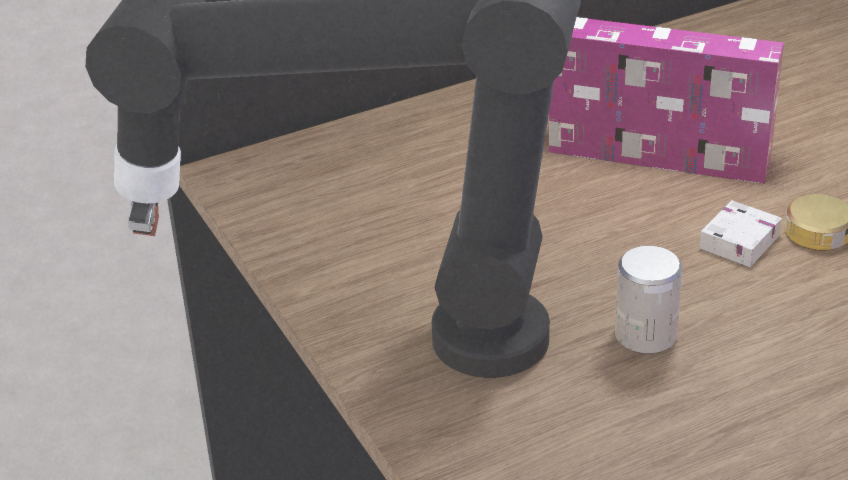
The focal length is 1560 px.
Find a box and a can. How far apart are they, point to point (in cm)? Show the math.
Box: pixel (740, 233), depth ≈ 198.1 cm
Can: pixel (817, 222), depth ≈ 198.4 cm
Difference across the image ≈ 9.9 cm
Depth difference = 198.4 − 198.1 = 0.3 cm
Distance = √(difference across the image² + depth difference²) = √(9.9² + 0.3²) = 9.9 cm
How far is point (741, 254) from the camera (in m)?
1.968
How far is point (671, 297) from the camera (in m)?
1.796
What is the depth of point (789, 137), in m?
2.210
